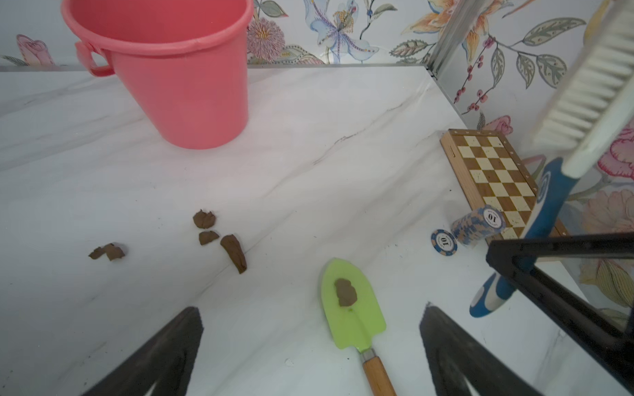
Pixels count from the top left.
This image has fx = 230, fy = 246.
<question>From where this photo was taken, how far away is the marble table at (342, 150)? A rough figure will do. Say it as you would aloud.</question>
<answer>forty-three centimetres</answer>
<question>From this vantage point, how far off is the bucket at (171, 79)? A rough figure will do. Say it as you would aloud.</question>
<answer>twenty-six centimetres</answer>
<question>What distance is there between the lime-green trowel at (357, 322) and the bucket at (171, 79)? A rough figure will do. Say it as you would aloud.</question>
<answer>thirty-five centimetres</answer>
